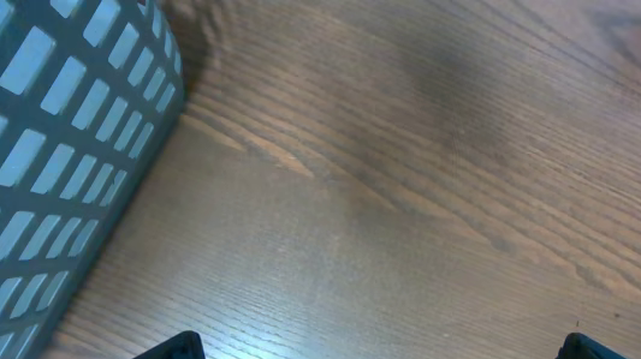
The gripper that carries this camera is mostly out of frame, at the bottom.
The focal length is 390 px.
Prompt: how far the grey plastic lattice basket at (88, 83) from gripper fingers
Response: 20.3 cm

